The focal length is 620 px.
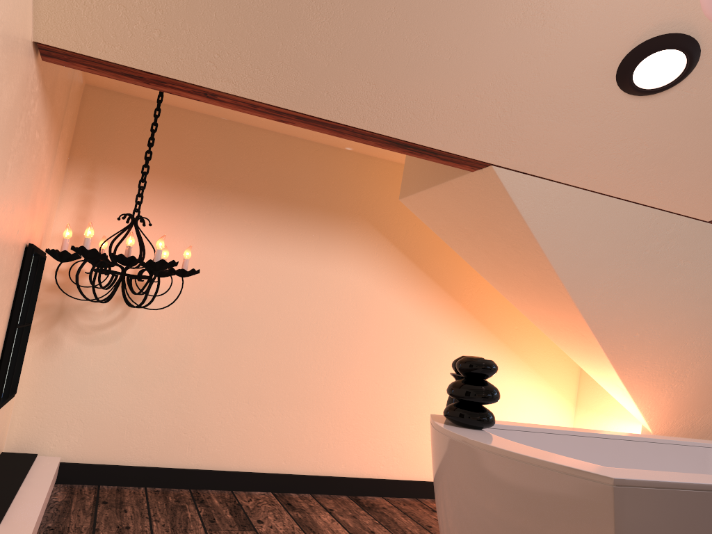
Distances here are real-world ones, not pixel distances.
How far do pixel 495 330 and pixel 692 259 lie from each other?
1.30 meters

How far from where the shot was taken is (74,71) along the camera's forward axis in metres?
2.62

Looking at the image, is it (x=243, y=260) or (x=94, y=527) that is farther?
(x=243, y=260)

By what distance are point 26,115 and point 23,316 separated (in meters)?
0.95

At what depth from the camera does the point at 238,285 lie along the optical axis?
10.6 feet

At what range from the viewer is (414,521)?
3.11 m

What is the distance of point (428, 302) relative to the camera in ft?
11.9

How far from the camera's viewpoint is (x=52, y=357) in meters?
2.91

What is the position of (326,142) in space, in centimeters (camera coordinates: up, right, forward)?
(83, -16, 341)

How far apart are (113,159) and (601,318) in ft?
8.07

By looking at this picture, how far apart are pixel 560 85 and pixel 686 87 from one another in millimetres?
421

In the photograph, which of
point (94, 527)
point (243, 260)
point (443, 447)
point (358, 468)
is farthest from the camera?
point (358, 468)

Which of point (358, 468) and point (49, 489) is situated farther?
point (358, 468)

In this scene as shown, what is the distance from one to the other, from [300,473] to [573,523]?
221 cm

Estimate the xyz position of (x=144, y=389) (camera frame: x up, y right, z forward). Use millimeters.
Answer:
(-484, -1052, 3061)

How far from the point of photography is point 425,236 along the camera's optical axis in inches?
143

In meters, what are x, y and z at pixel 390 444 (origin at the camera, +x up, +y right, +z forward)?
(-0.88, 0.20, 3.54)

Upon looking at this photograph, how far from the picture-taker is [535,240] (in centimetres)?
249

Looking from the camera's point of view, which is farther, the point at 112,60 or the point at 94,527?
the point at 94,527

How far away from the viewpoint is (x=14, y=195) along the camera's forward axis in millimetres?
1911

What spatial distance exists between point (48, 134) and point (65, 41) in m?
0.66

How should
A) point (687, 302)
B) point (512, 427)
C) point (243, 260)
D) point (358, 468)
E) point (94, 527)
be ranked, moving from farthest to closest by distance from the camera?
point (358, 468)
point (243, 260)
point (687, 302)
point (94, 527)
point (512, 427)

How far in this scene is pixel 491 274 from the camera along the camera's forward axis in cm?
303
